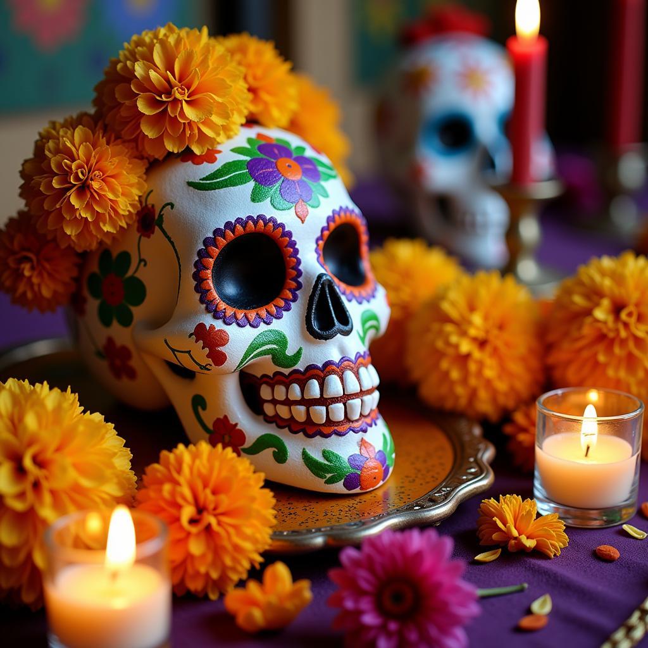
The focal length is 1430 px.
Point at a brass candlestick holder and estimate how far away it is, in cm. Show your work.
Location: (529, 234)
Opposite edges: (526, 185), (535, 295)
Size in the image = sqrt((535 - 526)^2 + (295 - 185)^2) = 110 px
True size: about 7.4 cm
Distance = focal length * true size / size in the image = 1430 * 7.4 / 110 = 96.2 cm
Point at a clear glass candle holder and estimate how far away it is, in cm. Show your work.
Location: (588, 455)
Opposite edges: (588, 388), (588, 525)
Size in the image = 525 - 388 = 137 px
True size: about 6.6 cm
Distance = focal length * true size / size in the image = 1430 * 6.6 / 137 = 68.9 cm
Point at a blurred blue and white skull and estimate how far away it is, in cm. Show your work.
Location: (454, 142)
Opposite edges: (440, 35), (469, 263)
Size in the image = sqrt((469 - 440)^2 + (263 - 35)^2) = 230 px
True size: about 16.9 cm
Distance = focal length * true size / size in the image = 1430 * 16.9 / 230 = 105.1 cm
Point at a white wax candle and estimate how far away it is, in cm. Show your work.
Location: (586, 471)
Opposite edges: (536, 463), (633, 476)
Size in the image = sqrt((633 - 536)^2 + (476 - 463)^2) = 98 px
True size: about 4.7 cm
Distance = focal length * true size / size in the image = 1430 * 4.7 / 98 = 68.6 cm
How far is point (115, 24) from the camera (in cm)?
125.3
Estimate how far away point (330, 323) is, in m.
0.691
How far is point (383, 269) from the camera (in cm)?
84.1
